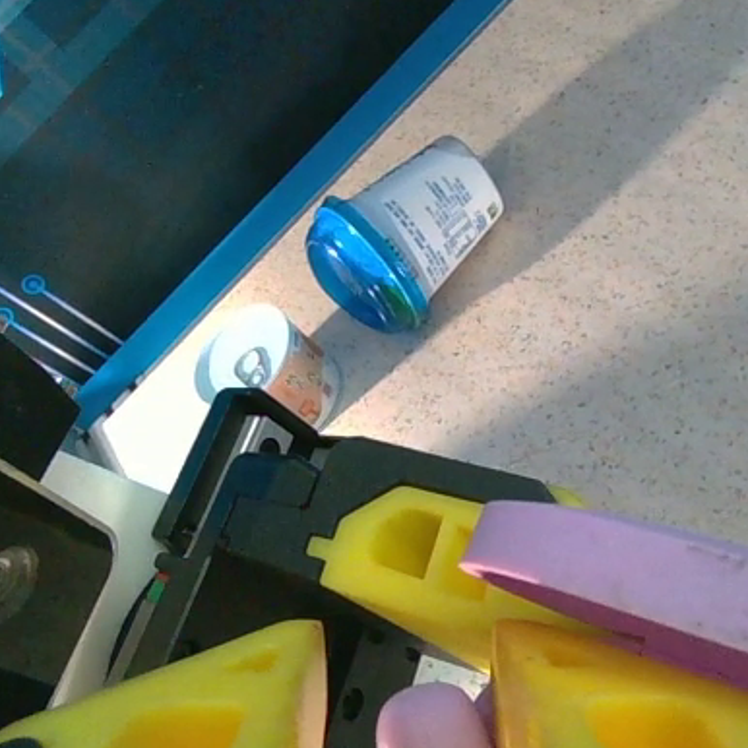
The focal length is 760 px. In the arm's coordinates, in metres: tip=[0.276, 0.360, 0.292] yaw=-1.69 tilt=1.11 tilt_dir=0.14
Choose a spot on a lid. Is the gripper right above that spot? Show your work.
Lid: pixel (359, 268)
Going straight down, the gripper lands at: (438, 673)
Offset right in the picture ≈ -0.137 m
Offset up in the picture ≈ 0.287 m
Picture right, in the arm's axes = (cos(yaw), sin(yaw)) = (cos(-1.69), sin(-1.69)) = (-0.119, -0.993)
Picture up, in the arm's axes = (-sin(yaw), cos(yaw)) = (0.993, -0.119)
Move = offset right × picture right + offset up × picture up = -0.137 × (-0.119, -0.993) + 0.287 × (0.993, -0.119) = (0.301, 0.102) m
Goal = tip + move = (0.276, 0.360) + (0.301, 0.102) = (0.577, 0.462) m
Distance to move = √(0.301² + 0.102²) = 0.318 m
Lined up (within 0.02 m)? 0.318 ≥ 0.02, so no
